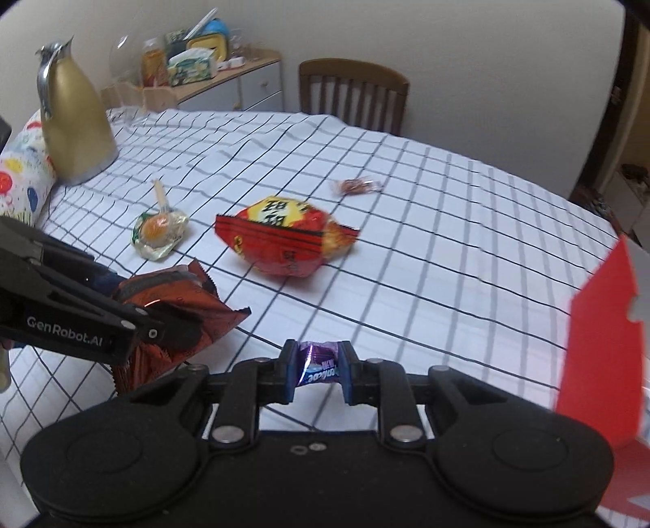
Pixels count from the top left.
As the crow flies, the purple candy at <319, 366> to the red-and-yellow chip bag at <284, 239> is one hundred sixteen millimetres.
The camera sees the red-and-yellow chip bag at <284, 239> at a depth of two hundred twenty millimetres.
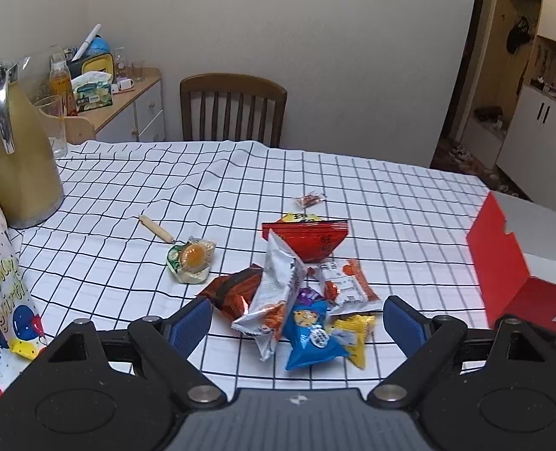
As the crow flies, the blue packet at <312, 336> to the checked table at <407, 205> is three hundred seventy millimetres.
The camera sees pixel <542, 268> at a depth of four hundred thirty-nine millimetres.
